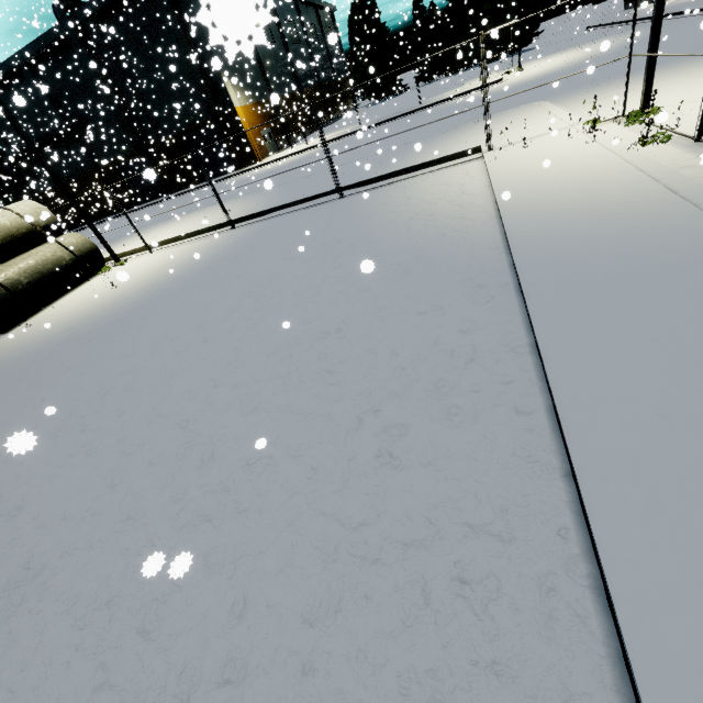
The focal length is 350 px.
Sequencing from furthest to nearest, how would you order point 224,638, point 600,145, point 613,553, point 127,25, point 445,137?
point 127,25 > point 445,137 > point 600,145 > point 224,638 > point 613,553

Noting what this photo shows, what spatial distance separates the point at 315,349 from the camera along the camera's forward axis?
559 cm

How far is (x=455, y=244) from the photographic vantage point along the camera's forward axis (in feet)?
23.0

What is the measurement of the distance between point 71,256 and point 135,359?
39.2 feet

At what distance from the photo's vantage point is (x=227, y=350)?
6.50m

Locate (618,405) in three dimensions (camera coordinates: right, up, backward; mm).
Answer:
(2335, -475, -3068)

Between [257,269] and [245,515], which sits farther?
[257,269]

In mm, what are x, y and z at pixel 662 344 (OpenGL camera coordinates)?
(3042, 70, -3434)

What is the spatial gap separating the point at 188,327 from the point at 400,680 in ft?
24.5

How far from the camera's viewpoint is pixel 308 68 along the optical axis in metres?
52.6

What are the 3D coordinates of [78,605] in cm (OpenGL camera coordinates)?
(-262, -244, -337)

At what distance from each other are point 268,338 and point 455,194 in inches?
258

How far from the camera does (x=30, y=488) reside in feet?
16.8

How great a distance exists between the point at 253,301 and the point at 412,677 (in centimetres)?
709

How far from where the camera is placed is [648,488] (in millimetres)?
2520

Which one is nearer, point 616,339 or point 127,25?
point 616,339

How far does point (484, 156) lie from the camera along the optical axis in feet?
35.6

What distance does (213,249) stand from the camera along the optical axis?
13.2 meters

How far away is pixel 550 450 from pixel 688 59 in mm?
19528

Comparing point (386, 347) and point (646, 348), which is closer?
point (646, 348)

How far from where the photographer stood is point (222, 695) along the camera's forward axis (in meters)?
2.47

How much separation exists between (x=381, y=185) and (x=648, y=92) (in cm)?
765

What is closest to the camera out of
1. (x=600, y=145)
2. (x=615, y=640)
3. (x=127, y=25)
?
(x=615, y=640)
